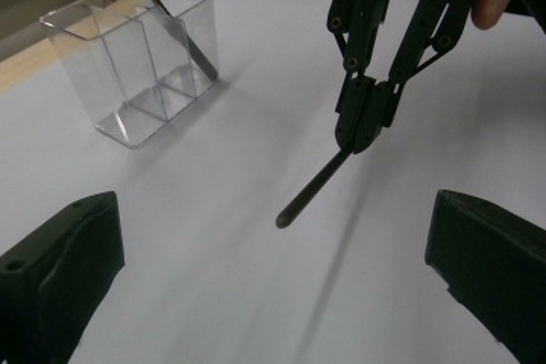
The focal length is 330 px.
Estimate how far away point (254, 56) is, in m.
0.372
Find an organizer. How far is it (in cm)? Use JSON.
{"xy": [138, 50], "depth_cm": 23.9}
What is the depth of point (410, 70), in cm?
16.5
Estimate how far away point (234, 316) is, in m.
0.194
